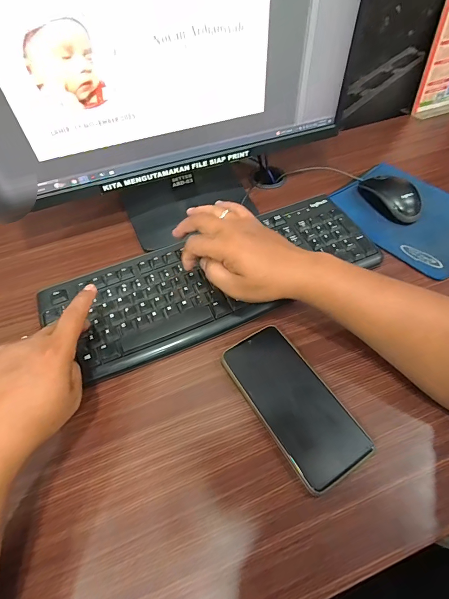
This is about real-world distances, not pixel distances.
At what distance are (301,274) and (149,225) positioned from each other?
278mm

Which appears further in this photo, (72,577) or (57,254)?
(57,254)

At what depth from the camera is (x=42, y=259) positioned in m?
0.495

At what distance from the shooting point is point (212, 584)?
26.0 cm

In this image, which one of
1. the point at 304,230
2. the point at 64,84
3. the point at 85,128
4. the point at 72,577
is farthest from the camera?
the point at 304,230

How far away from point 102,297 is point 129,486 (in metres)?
0.218

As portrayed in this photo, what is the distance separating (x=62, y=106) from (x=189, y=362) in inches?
12.48

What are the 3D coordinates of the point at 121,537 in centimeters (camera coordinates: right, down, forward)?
(-9.0, 20.7, 28.3)

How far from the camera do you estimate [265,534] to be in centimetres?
27.9

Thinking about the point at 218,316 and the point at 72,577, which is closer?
the point at 72,577

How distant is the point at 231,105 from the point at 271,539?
47.9cm

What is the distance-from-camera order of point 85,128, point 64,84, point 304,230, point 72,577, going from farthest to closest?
1. point 304,230
2. point 85,128
3. point 64,84
4. point 72,577

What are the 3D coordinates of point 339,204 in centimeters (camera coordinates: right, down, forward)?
(17.9, -14.8, 50.8)

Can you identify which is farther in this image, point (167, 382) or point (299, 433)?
point (167, 382)

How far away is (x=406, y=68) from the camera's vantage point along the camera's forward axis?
627 millimetres

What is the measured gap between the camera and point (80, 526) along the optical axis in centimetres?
29.0

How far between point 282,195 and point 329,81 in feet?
0.550

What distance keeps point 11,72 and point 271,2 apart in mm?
282

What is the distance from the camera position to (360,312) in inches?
12.41

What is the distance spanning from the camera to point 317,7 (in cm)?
37.6

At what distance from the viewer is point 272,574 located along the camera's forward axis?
10.30 inches

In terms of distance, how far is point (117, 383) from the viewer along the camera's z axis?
1.195 ft

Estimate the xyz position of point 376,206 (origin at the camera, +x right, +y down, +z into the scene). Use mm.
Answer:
(231, -142, 497)
